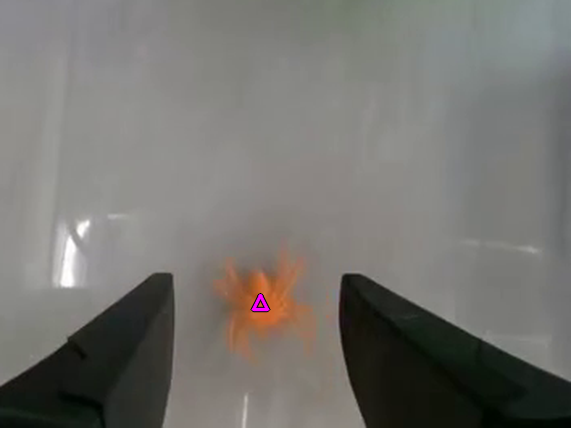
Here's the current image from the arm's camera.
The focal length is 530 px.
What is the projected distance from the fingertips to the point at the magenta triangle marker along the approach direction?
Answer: 1.7 inches.
